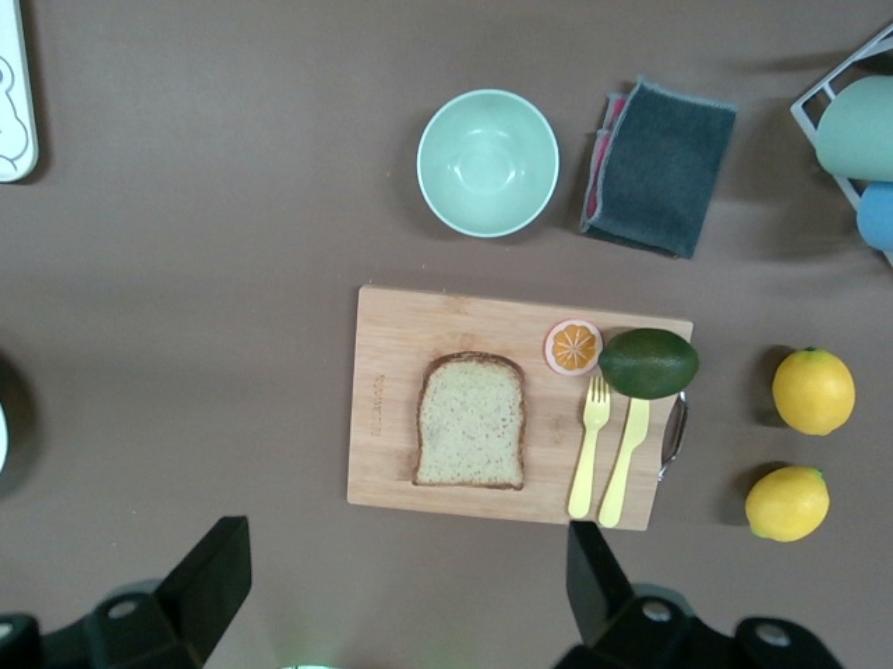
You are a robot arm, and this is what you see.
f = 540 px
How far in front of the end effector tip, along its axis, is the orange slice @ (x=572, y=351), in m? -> Still 0.368 meters.
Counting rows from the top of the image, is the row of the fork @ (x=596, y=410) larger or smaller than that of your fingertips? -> The row number is smaller for the fork @ (x=596, y=410).
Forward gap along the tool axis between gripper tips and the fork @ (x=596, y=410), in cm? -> 36.9 centimeters.
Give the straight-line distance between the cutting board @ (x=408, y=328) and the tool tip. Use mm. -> Looks like 375 millimeters.
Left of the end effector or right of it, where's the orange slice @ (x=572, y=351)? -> From what I can see, right.
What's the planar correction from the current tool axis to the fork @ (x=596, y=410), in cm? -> Shift 16.0 centimeters to the right and 5.7 centimeters down.
